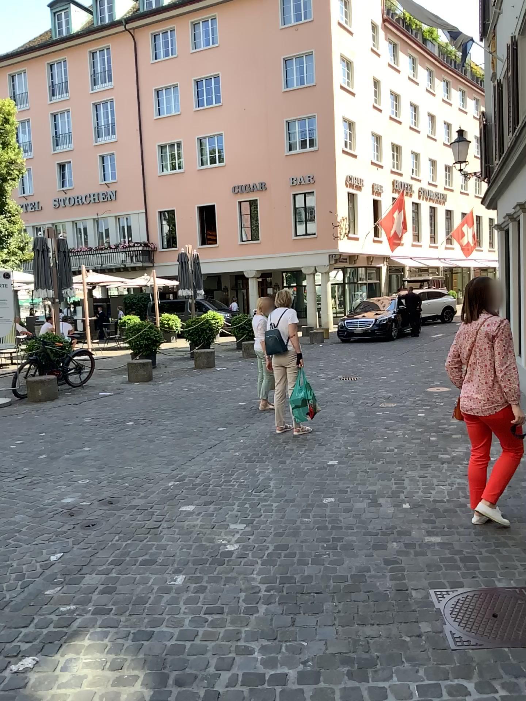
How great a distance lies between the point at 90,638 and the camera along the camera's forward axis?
9.12ft

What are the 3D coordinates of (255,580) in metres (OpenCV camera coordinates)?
(-0.05, 1.29, 3.24)

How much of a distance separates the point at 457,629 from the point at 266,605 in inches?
36.5

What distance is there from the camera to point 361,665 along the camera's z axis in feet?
8.03

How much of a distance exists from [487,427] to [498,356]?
0.49m

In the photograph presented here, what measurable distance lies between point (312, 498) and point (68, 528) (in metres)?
1.80

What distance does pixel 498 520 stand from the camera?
12.2ft

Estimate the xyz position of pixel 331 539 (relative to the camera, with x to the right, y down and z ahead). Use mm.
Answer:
(429, 1217, 3723)

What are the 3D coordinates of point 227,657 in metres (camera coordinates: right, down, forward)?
(-0.16, 1.36, 2.58)

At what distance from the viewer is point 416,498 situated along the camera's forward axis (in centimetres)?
434

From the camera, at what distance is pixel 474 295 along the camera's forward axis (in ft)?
11.8

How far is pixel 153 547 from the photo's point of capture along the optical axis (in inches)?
148

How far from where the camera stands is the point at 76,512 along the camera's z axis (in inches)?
176

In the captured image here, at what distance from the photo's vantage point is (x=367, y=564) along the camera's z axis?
3.35m

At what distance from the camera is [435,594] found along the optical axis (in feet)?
9.71
